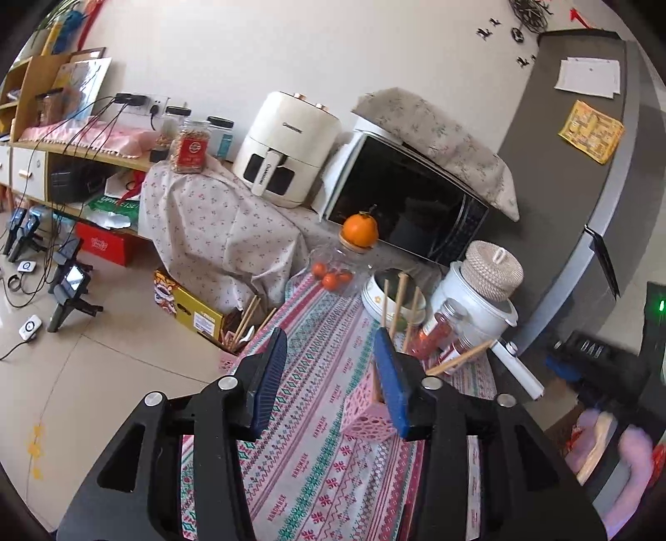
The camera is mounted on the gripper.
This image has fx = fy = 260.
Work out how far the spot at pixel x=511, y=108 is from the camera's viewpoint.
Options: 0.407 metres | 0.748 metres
0.748 metres
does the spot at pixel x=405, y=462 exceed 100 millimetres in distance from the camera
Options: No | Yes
Yes
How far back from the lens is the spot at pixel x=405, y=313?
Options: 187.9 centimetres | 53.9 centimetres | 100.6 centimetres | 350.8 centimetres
53.9 centimetres
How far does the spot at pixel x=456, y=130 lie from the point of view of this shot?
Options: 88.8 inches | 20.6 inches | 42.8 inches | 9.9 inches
20.6 inches
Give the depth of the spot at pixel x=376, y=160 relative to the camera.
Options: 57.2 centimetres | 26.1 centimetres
57.2 centimetres
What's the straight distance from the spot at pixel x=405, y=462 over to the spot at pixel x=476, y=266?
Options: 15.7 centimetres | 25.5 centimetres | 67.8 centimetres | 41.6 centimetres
41.6 centimetres
